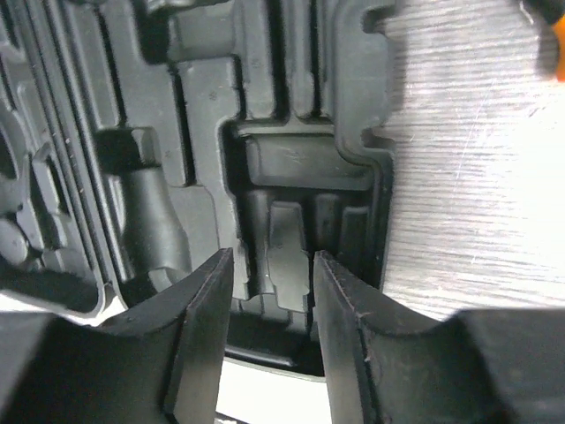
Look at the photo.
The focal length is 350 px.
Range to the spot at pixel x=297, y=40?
4 in
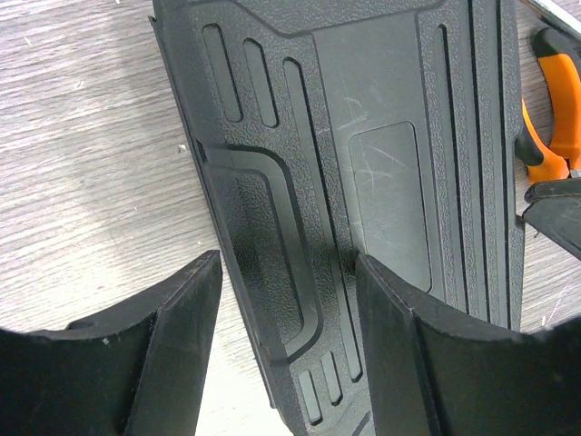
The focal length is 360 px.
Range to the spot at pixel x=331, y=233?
6 in
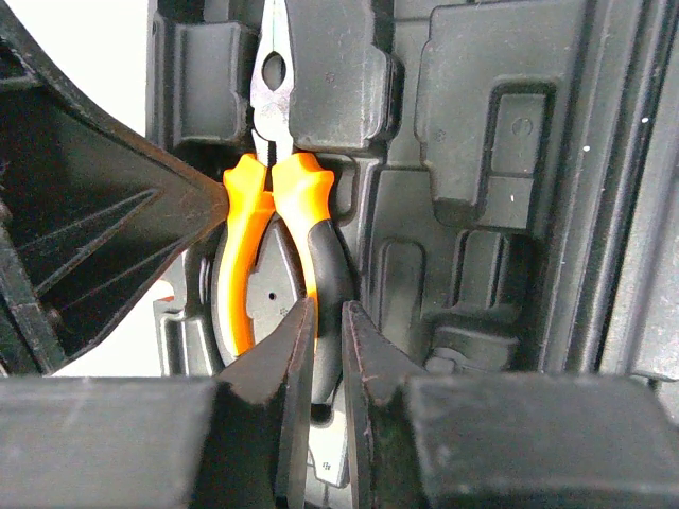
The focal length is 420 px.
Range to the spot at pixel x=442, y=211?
5 in
